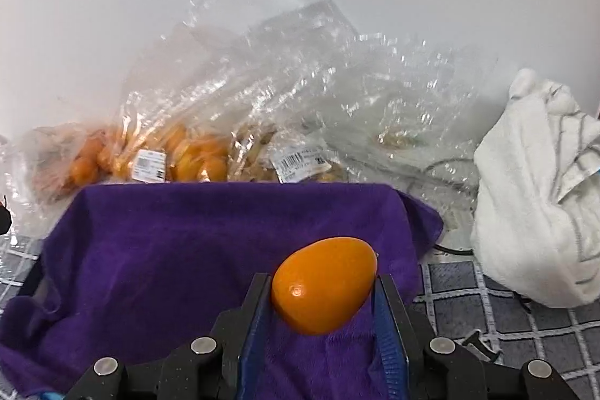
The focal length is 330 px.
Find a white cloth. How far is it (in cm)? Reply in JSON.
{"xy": [541, 234], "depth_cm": 19.0}
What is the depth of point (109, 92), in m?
0.394
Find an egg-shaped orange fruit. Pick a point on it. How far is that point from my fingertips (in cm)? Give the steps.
Where the fingertips would meet: pixel (325, 291), depth ≈ 12.9 cm
Egg-shaped orange fruit: pixel (323, 283), depth ≈ 10.5 cm
Forward = object depth − fingertip depth = 10.5 − 12.9 = -2.4 cm
Right of the fingertips ≈ -0.1 cm
Down from the fingertips ≈ -1.0 cm
Distance = √(forward² + right² + down²) = √((-2.4)² + (-0.1)² + (-1.0)²) = 2.6 cm
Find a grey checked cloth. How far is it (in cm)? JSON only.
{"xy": [589, 343], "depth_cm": 17.6}
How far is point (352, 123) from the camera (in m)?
0.337
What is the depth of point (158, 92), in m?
0.354
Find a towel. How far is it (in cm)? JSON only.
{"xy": [141, 265], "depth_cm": 25.9}
